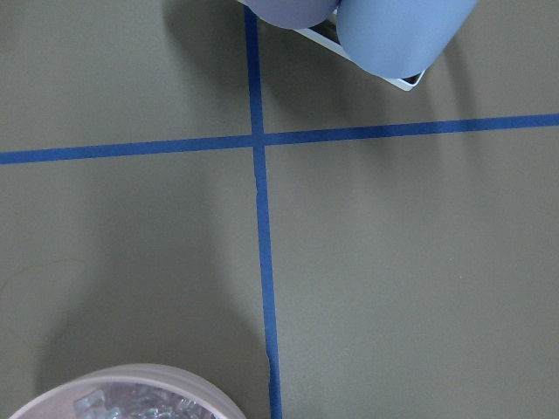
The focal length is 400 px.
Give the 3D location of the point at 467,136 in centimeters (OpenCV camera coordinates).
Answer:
(15.6, -6.0, 33.7)

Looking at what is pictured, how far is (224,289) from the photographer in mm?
341

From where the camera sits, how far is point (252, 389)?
1.122ft

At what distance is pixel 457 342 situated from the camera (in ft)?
1.12

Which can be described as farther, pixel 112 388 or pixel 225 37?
pixel 225 37

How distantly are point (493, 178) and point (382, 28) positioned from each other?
0.574 feet

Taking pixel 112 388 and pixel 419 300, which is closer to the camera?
pixel 112 388

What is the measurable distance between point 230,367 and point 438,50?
0.29 metres

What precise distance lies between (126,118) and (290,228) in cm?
16.6

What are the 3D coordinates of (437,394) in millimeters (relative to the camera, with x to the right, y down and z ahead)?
(133, 158, 341)

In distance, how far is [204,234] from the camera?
0.34 metres

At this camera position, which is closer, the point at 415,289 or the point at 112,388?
the point at 112,388

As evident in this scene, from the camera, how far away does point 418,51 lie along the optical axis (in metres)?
0.24

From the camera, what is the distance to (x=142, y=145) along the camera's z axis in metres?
0.34

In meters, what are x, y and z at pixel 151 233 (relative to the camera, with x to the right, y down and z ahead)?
(-0.109, 0.021, 0.340)

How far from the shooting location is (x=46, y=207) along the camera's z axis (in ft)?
1.12

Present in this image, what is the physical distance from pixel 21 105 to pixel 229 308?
24.5cm

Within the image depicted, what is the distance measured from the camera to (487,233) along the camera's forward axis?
13.33 inches

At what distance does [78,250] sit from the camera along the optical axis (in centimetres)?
34.1

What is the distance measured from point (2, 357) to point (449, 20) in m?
0.42

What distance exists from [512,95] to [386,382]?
263mm
